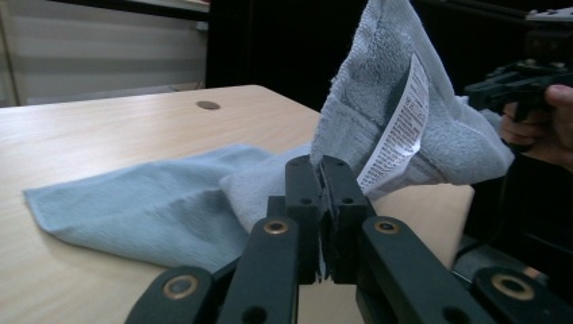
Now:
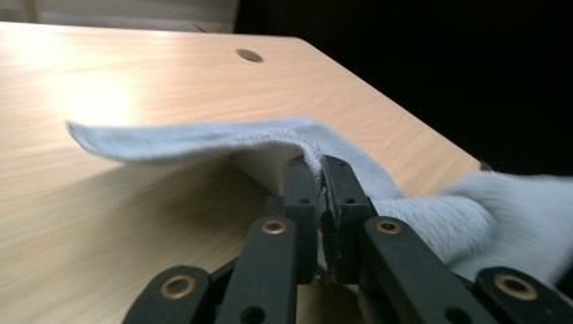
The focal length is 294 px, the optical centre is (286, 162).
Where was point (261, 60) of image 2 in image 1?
[219, 107]
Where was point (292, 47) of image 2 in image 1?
[248, 93]
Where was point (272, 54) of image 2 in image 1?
[229, 101]
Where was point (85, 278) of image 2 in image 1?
[60, 287]
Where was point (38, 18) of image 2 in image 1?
[22, 102]
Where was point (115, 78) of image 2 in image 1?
[87, 139]
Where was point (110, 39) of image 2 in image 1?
[82, 109]
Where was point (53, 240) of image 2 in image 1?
[33, 263]
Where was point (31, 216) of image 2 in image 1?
[15, 248]
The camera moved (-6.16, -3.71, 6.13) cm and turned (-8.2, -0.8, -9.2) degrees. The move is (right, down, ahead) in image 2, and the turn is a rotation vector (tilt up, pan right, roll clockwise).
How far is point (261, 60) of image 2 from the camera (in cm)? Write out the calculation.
Same point in image 1: (219, 107)
Lens distortion: small
Corrected for the turn = (219, 107) rotated by (8.2, 0.8, 9.2) degrees = (234, 52)
Parallax in x = 234 - 261 = -27 px
Pixels from centre = 234 - 286 = -52 px
Depth = (focal length · move right - pixels from centre · move ahead) / parallax = (294 · (-6.16) - (-52) · 6.13) / (-27) = (-1811.04 - (-318.76)) / (-27) = -1492.28 / (-27) = 55.3 cm
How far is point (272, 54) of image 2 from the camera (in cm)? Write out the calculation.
Same point in image 1: (229, 101)
Lens distortion: small
Corrected for the turn = (229, 101) rotated by (8.2, 0.8, 9.2) degrees = (245, 47)
Parallax in x = 245 - 272 = -27 px
Pixels from centre = 245 - 286 = -41 px
Depth = (focal length · move right - pixels from centre · move ahead) / parallax = (294 · (-6.16) - (-41) · 6.13) / (-27) = (-1811.04 - (-251.33)) / (-27) = -1559.71 / (-27) = 57.8 cm
